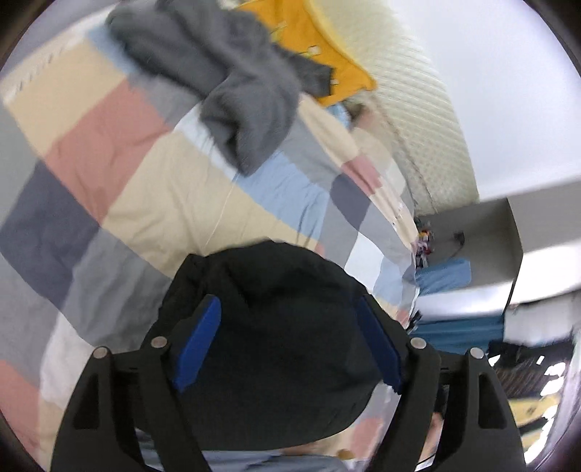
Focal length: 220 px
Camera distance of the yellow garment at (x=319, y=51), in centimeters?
Approximately 64 centimeters
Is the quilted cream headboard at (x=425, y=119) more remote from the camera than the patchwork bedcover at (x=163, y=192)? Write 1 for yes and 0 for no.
1
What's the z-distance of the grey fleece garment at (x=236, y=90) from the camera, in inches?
Approximately 14 inches
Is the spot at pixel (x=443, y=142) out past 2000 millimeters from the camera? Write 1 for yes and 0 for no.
0
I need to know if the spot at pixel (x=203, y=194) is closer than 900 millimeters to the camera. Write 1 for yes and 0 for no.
1
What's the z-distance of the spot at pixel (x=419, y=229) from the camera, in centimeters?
Approximately 139 centimeters
